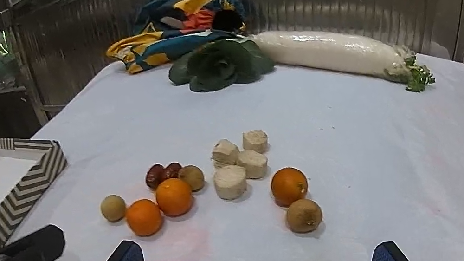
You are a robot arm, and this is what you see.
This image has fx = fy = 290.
### In image pixels, stepping by dx = x of the brownish fruit near (153, 178) minus x of the brown fruit near (303, 213) moves you which way, right or left?
left

### Is the brownish fruit near (153, 178) neither right of the centre nor in the exact middle of the photo?
yes

### If a flashlight at the orange near (174, 199) were aimed straight at the brown fruit near (303, 213), which way across the photo would its beam point, right or left?
right

